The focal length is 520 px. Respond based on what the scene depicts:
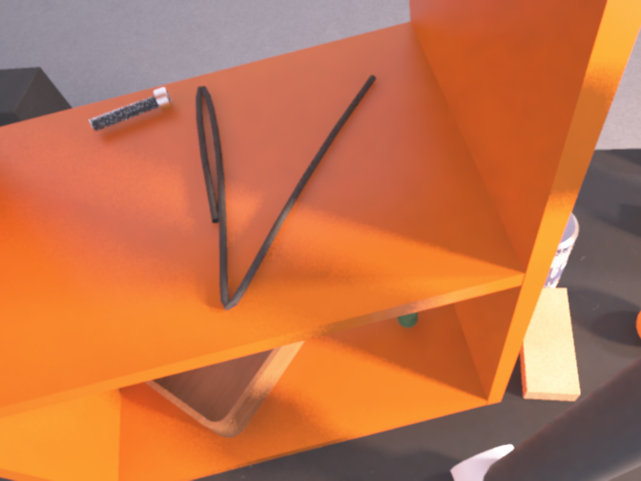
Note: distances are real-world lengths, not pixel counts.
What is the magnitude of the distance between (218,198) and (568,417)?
0.289 m

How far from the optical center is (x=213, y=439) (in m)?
0.631

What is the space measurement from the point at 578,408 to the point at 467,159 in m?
0.190

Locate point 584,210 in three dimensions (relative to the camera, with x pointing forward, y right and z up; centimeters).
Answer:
(71.6, 37.0, 4.2)

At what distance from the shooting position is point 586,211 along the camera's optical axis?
0.715m

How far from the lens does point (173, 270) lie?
0.391m

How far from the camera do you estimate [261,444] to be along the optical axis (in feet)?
2.024

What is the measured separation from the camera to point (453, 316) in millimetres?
654

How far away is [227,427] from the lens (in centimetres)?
59.6

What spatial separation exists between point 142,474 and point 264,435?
5.85 inches

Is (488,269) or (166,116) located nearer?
(488,269)

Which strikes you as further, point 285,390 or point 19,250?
point 285,390

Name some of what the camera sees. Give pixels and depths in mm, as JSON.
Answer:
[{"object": "box", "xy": [549, 350], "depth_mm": 597}]

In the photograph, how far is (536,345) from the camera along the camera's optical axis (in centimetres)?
60.3

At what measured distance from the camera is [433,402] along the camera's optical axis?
0.603 meters

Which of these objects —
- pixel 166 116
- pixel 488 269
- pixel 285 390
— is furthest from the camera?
pixel 285 390

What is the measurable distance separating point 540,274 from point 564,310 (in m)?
0.320

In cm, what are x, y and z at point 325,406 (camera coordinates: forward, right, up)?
(62.6, 0.6, -19.7)
